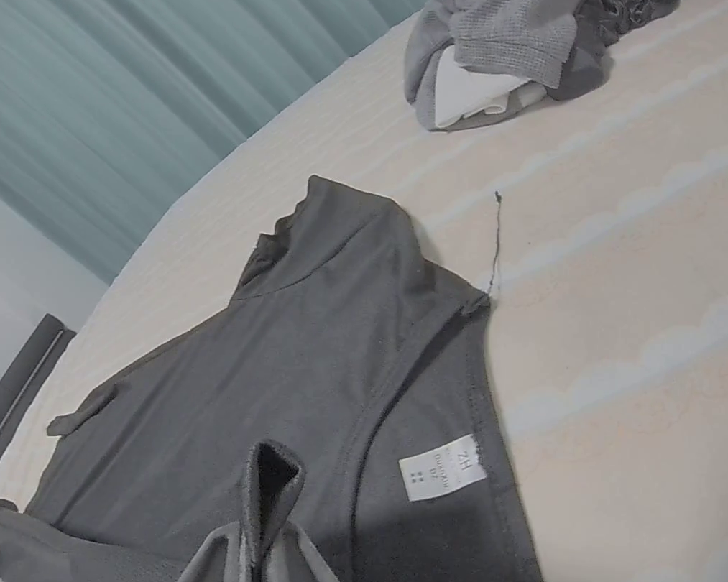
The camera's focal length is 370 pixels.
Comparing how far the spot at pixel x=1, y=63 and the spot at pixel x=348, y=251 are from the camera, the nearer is the spot at pixel x=348, y=251.
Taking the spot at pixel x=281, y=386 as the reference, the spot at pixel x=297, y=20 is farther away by 1018 mm.
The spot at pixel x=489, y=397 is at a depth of 156 mm.
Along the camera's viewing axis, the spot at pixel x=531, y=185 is 235 mm out.
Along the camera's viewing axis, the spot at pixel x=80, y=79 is 1302 mm out.
